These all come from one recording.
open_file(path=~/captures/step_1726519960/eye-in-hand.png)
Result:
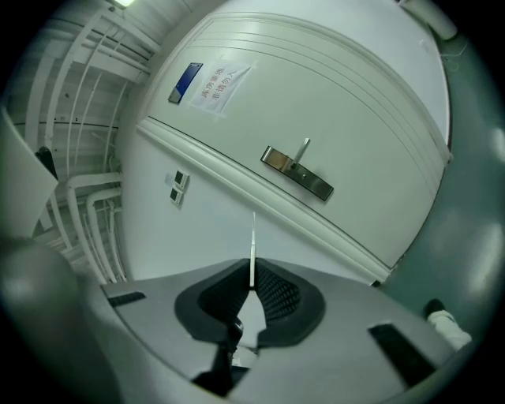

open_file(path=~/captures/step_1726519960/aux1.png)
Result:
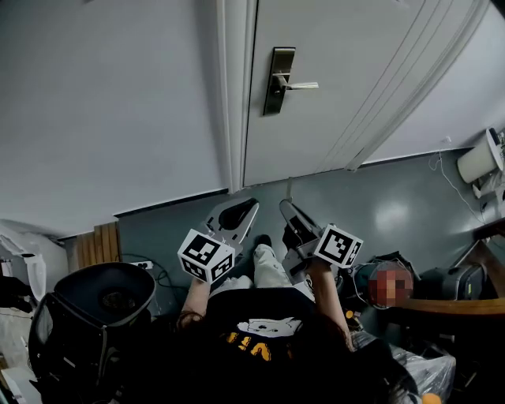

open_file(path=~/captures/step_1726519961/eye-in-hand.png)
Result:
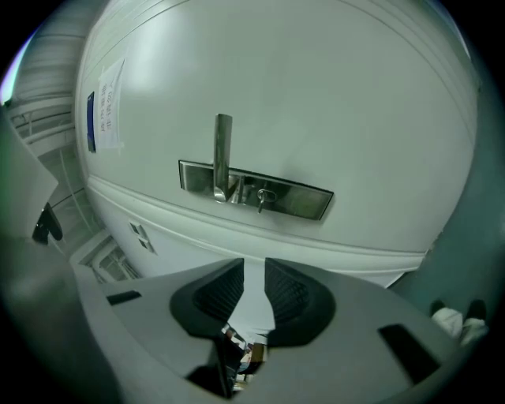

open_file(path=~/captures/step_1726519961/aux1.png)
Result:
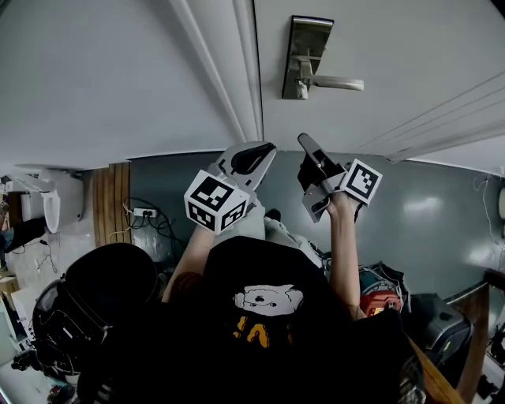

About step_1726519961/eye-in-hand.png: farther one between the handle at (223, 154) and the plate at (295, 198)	The plate
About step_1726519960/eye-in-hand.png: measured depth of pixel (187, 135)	0.525 m
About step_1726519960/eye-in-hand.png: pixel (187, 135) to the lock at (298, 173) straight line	0.575 m
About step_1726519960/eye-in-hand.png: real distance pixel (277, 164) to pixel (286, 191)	0.119 m
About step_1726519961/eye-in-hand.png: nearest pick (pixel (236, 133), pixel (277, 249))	Pixel (236, 133)
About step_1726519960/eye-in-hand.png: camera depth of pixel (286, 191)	0.493 m
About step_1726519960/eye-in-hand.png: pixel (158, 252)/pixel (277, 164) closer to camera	Pixel (277, 164)
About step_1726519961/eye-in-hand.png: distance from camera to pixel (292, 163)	0.197 m
